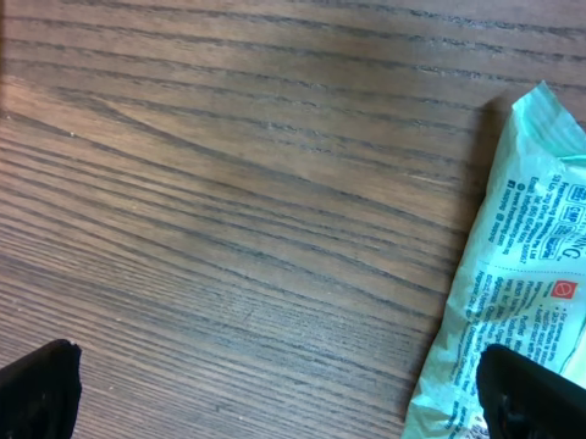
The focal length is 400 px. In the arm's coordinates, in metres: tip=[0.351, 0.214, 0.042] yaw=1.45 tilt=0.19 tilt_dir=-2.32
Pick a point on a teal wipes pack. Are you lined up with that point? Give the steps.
Teal wipes pack: pixel (567, 293)
Going straight down, the gripper lands at: (309, 273)
Error right in the image ≈ 0.069 m
Error up in the image ≈ 0.012 m (measured in the arm's xy plane; from this camera angle, the point appears below the landing spot)
Image right, in the arm's axes = (cos(yaw), sin(yaw)) = (cos(1.45), sin(1.45)) = (0.121, 0.993)
Image up, in the arm's axes = (-sin(yaw), cos(yaw)) = (-0.993, 0.121)
Move = error right × image right + error up × image up = 0.069 × (0.121, 0.993) + 0.012 × (-0.993, 0.121) = (-0.004, 0.070) m
New position = tip + move = (0.351, 0.214) + (-0.004, 0.070) = (0.347, 0.284) m
Distance to move = √((-0.004)² + 0.070²) = 0.070 m
Lined up (within 0.02 m)? 0.070 ≥ 0.02, so no
